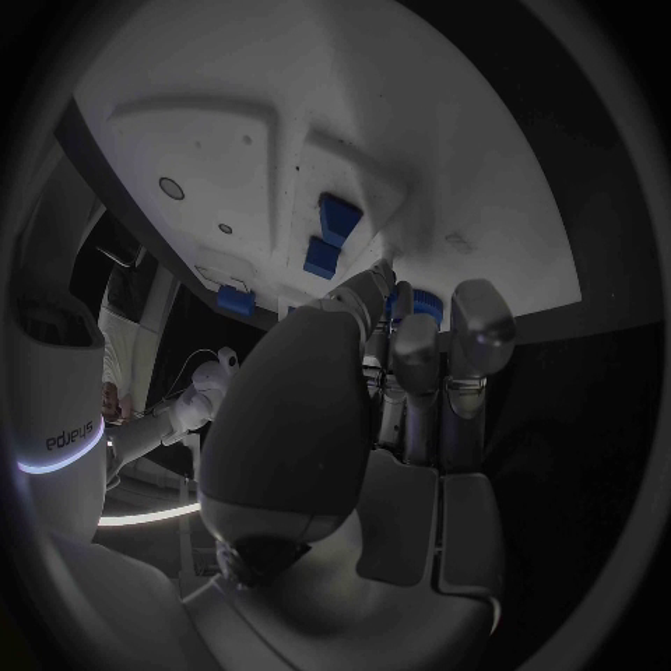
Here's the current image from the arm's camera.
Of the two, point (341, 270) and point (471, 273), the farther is point (341, 270).
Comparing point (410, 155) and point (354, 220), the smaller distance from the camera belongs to point (410, 155).
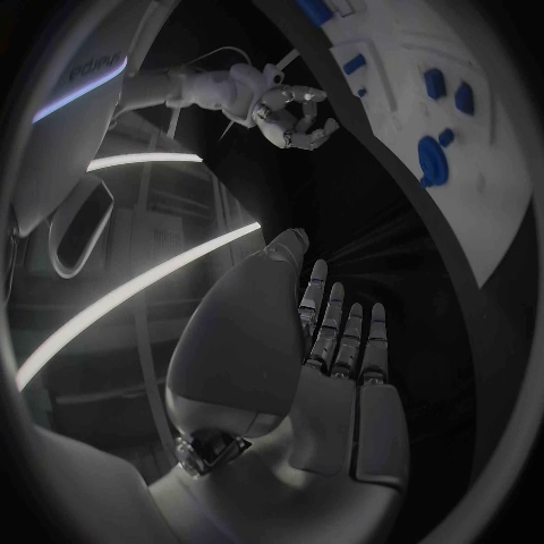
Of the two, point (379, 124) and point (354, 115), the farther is point (354, 115).
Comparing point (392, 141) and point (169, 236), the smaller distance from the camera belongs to point (392, 141).
